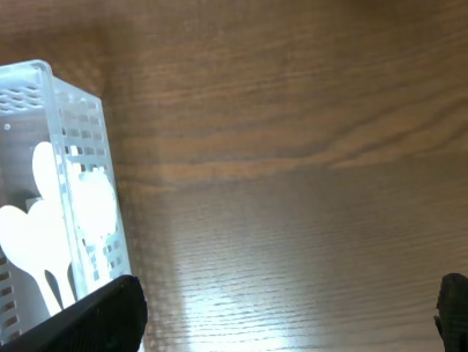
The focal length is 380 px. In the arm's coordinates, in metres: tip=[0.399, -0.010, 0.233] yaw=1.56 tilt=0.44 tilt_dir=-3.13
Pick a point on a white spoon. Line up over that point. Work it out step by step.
White spoon: pixel (19, 240)
Where the gripper would land: (288, 209)
Error right in the image ~ -0.237 m
Error up in the image ~ -0.028 m
Image right, in the arm's axes = (cos(yaw), sin(yaw)) = (cos(1.56), sin(1.56)) = (0.011, 1.000)
Image up, in the arm's axes = (-sin(yaw), cos(yaw)) = (-1.000, 0.011)
Move = error right * image right + error up * image up = -0.237 * (0.011, 1.000) + (-0.028) * (-1.000, 0.011) = (0.025, -0.237) m
New position = tip + move = (0.399, -0.010) + (0.025, -0.237) = (0.424, -0.247) m
Distance to move = sqrt(0.025**2 + (-0.237)**2) = 0.238 m
Lined up before moving (within 0.02 m)? 0.238 >= 0.02, so no
